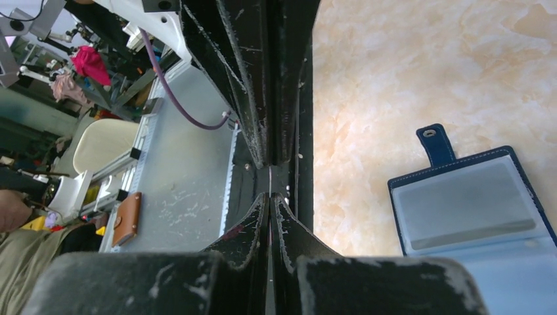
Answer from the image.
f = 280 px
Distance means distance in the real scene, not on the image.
The spot at pixel (34, 238) and the spot at pixel (326, 182) are 1.02 m apart.
The spot at pixel (410, 172) and the spot at pixel (314, 46) are 0.28 m apart.
The spot at pixel (373, 122) and the spot at pixel (489, 263) are 0.18 m apart.
The depth of the spot at pixel (326, 182) is 0.34 m.
